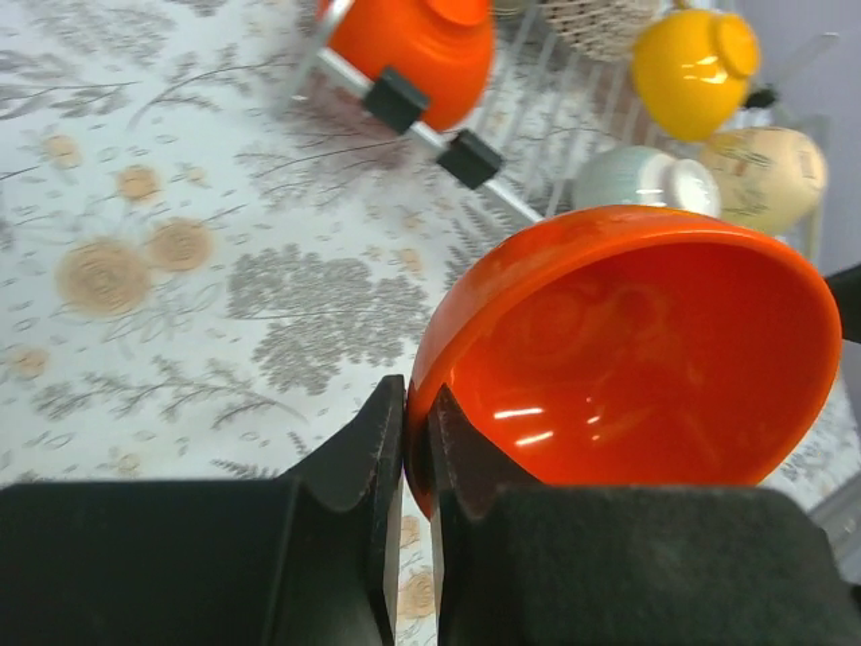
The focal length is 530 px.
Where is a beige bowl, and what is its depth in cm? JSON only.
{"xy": [770, 171], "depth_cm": 41.9}
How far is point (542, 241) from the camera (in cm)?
11.7
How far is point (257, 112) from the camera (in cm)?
31.9
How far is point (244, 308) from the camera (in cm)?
29.6
